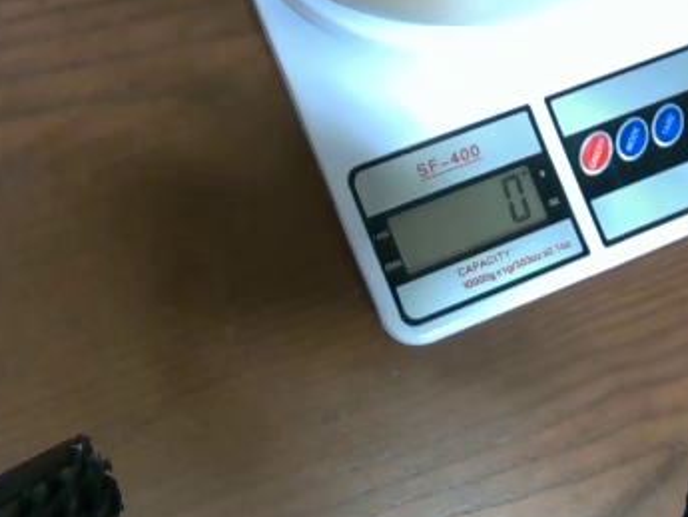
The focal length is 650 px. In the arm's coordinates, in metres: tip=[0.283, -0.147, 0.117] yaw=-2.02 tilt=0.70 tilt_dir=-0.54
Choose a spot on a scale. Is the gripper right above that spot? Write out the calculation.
Scale: pixel (535, 140)
Where the gripper would land: (374, 447)
Gap right in the image ≈ 0.052 m
Gap up in the image ≈ 0.102 m
Image right, in the arm's axes = (cos(yaw), sin(yaw)) = (cos(-2.02), sin(-2.02)) = (-0.434, -0.901)
Image up, in the arm's axes = (-sin(yaw), cos(yaw)) = (0.901, -0.434)
Move = gap right × image right + gap up × image up = 0.052 × (-0.434, -0.901) + 0.102 × (0.901, -0.434) = (0.069, -0.091) m
New position = tip + move = (0.283, -0.147) + (0.069, -0.091) = (0.352, -0.238) m
Distance to move = √(0.069² + (-0.091)²) = 0.114 m
Lined up (within 0.02 m)? 0.114 ≥ 0.02, so no
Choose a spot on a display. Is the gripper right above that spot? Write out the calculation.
Display: pixel (491, 208)
Where the gripper would land: (374, 447)
Gap right in the image ≈ 0.037 m
Gap up in the image ≈ 0.078 m
Image right, in the arm's axes = (cos(yaw), sin(yaw)) = (cos(-2.02), sin(-2.02)) = (-0.434, -0.901)
Image up, in the arm's axes = (-sin(yaw), cos(yaw)) = (0.901, -0.434)
Move = gap right × image right + gap up × image up = 0.037 × (-0.434, -0.901) + 0.078 × (0.901, -0.434) = (0.054, -0.067) m
New position = tip + move = (0.283, -0.147) + (0.054, -0.067) = (0.337, -0.214) m
Distance to move = √(0.054² + (-0.067)²) = 0.086 m
Lined up (within 0.02 m)? 0.086 ≥ 0.02, so no
